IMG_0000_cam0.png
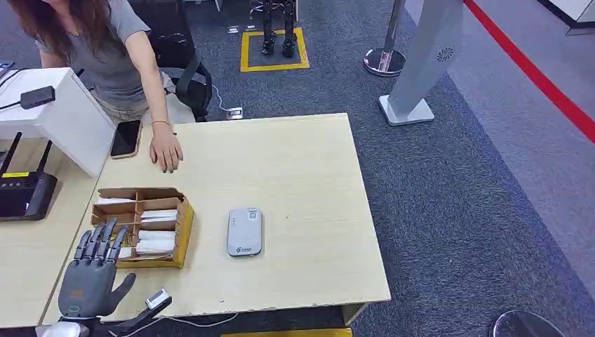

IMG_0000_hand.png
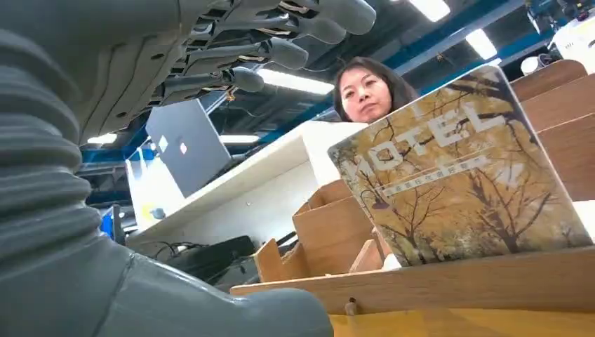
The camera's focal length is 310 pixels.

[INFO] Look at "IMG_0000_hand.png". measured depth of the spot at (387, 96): 41.1 inches.
